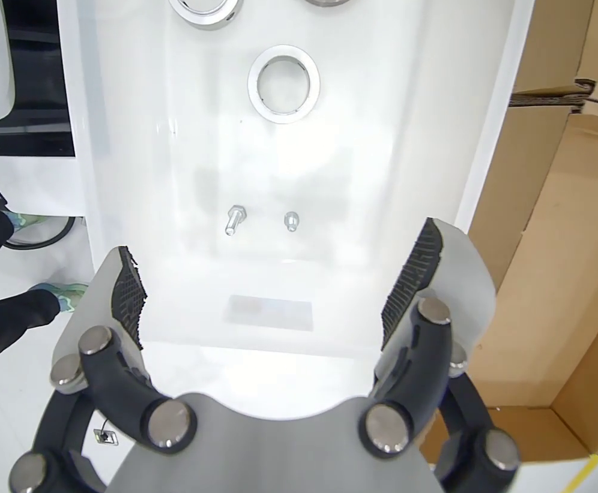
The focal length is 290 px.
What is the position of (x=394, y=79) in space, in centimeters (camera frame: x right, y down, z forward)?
(6.7, -12.0, 20.2)

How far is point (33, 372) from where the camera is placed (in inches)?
48.95

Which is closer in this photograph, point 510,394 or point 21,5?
point 510,394

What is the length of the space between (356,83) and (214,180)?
0.432ft

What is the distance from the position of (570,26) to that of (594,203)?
0.17 m

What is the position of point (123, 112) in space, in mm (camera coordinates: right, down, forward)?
(-134, -101, 203)

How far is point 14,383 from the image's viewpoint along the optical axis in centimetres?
127.4

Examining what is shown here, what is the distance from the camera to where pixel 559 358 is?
32.3cm

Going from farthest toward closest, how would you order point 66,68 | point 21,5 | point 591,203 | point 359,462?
point 21,5
point 591,203
point 66,68
point 359,462

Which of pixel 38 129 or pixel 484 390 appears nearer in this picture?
pixel 484 390

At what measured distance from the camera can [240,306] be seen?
20.2cm

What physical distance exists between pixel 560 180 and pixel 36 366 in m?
1.81

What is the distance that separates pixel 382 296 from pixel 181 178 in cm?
20.8

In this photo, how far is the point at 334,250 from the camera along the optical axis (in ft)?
0.85

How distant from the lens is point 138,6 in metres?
0.17

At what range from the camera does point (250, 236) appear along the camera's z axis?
0.821 feet

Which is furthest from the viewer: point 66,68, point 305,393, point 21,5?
point 21,5

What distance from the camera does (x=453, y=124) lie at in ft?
0.71

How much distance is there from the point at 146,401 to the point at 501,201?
0.761 feet

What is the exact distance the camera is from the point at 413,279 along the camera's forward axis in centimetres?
9.9

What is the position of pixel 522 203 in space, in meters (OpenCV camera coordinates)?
(0.140, -0.027, 0.184)

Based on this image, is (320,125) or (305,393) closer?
(320,125)

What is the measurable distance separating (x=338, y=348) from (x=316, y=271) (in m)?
0.09
